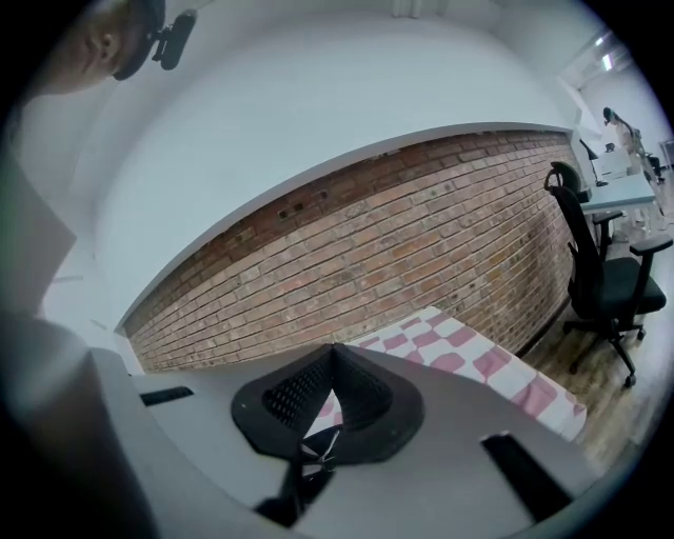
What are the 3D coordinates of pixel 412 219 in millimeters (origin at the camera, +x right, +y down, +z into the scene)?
(306, -200, 608)

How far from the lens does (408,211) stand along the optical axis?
607 millimetres

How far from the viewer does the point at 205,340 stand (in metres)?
0.713

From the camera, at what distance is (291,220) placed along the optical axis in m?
0.639

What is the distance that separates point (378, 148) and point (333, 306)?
651 millimetres

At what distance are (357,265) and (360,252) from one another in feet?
0.185

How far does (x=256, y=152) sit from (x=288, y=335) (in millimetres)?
775

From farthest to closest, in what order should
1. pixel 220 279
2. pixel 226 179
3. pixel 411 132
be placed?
1. pixel 220 279
2. pixel 226 179
3. pixel 411 132

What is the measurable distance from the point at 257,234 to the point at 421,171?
0.778 metres

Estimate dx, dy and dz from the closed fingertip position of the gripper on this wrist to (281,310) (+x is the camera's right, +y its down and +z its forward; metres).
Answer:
(-0.242, 0.133, 0.561)

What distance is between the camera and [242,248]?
2.171 feet

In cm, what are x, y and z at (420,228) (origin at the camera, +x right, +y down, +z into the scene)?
(34.3, -16.2, 60.8)

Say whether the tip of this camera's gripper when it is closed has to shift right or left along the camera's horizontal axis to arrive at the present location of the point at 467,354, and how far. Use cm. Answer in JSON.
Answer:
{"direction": "right", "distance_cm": 32.6}

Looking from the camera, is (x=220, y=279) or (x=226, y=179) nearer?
(x=226, y=179)

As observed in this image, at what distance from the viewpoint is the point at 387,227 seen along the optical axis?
2.025ft

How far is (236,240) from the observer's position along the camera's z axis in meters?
0.661

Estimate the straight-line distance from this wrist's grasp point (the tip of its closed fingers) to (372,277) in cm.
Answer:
54.6

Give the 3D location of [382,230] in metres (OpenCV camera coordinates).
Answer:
(0.180, -0.153, 0.619)

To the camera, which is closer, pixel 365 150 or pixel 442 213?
pixel 365 150

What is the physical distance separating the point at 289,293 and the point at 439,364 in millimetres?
589

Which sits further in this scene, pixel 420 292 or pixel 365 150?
pixel 420 292

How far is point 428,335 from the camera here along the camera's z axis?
452mm

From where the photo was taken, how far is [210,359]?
722 mm

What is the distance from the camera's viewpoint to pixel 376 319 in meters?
0.642

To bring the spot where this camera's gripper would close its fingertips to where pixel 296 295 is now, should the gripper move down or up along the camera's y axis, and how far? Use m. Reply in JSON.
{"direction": "down", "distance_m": 0.064}

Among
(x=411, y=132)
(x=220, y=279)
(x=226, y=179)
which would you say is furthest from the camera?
(x=220, y=279)

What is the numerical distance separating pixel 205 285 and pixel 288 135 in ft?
2.634
